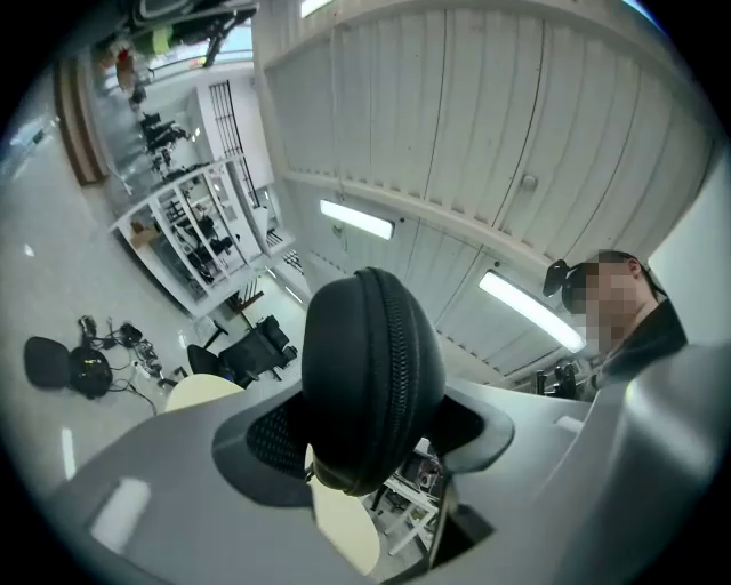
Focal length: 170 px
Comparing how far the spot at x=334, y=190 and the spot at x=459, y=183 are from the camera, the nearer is the spot at x=459, y=183.
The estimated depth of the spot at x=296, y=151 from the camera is 7.5 ft.
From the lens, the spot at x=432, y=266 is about 6.9 ft away.
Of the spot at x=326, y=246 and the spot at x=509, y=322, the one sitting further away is the spot at x=326, y=246.
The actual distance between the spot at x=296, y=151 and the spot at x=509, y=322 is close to 13.2 ft.
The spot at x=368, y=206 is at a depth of 7.2 ft.
